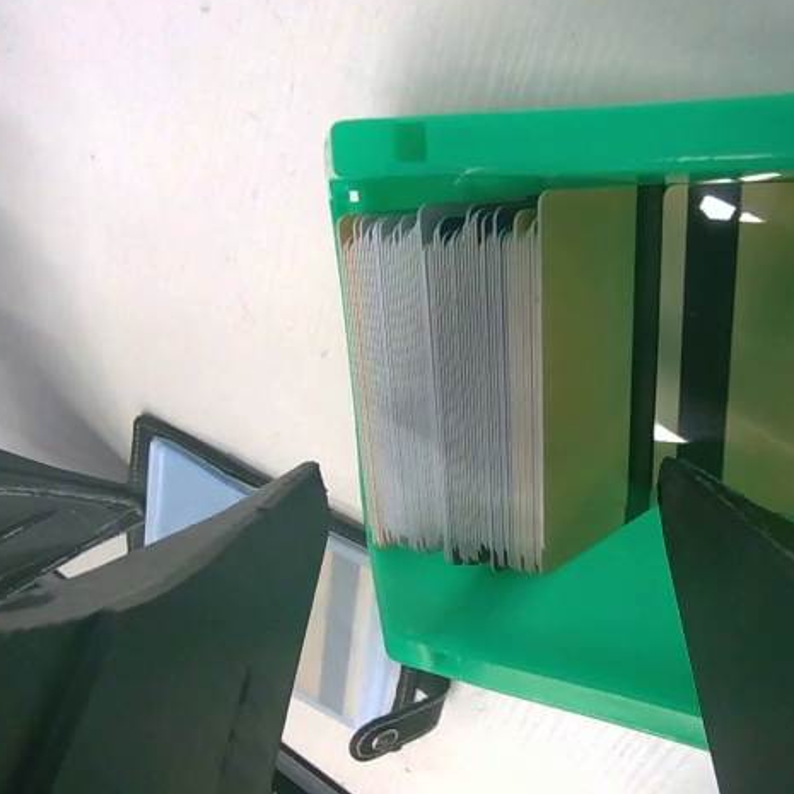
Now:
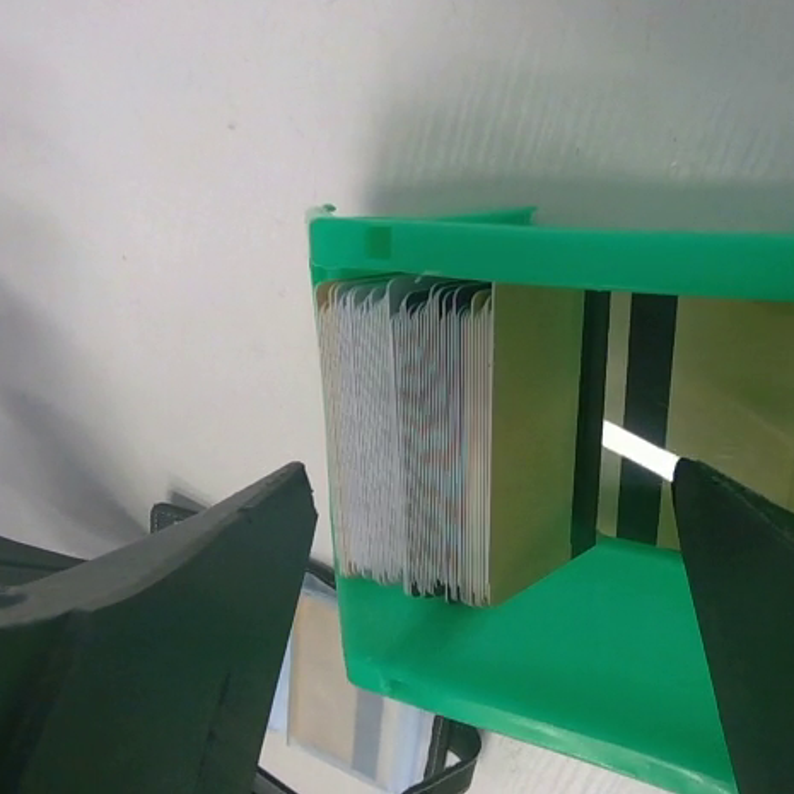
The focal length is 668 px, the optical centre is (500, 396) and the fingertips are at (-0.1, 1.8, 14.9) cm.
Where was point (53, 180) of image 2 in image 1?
[16, 69]
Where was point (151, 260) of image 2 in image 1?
[119, 159]
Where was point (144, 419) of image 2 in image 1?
[116, 335]
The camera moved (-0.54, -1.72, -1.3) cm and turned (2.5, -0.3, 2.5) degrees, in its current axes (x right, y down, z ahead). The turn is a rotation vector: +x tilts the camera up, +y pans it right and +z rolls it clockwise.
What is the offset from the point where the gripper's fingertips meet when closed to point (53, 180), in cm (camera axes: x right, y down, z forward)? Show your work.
Same point in image 1: (16, 69)
Lens distortion: small
Corrected for the turn = (16, 69) rotated by (-2.5, 0.3, -2.5) degrees = (18, 126)
Shift in y = 126 - 180 = -54 px
Pixels from centre = 126 - 396 = -270 px
Depth = (focal length * move down - pixels from centre * move ahead) / shift = (668 * (-1.72) - (-270) * (-1.3)) / (-54) = (-1148.96 - 351) / (-54) = -1499.96 / (-54) = 27.8 cm
Right of the camera: about -18.8 cm
Down from the camera: about -9.1 cm
Offset = (right, down, depth) - fingertips = (-18.8, -9.1, 27.8) - (-0.1, 1.8, 14.9) = (-18.7, -10.9, 12.9) cm
Between the fingers? no
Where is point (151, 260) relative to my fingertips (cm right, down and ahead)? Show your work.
Same point in image 1: (119, 159)
Lens distortion: small
Corrected for the turn = (119, 159) rotated by (-2.5, 0.3, -2.5) degrees = (120, 208)
Shift in y = 208 - 260 = -52 px
Pixels from centre = 208 - 396 = -188 px
Depth = (focal length * move down - pixels from centre * move ahead) / shift = (668 * (-1.72) - (-188) * (-1.3)) / (-52) = (-1148.96 - 244.4) / (-52) = -1393.36 / (-52) = 26.8 cm
Right of the camera: about -14.2 cm
Down from the camera: about -5.5 cm
Offset = (right, down, depth) - fingertips = (-14.2, -5.5, 26.8) - (-0.1, 1.8, 14.9) = (-14.1, -7.3, 11.9) cm
Between the fingers? no
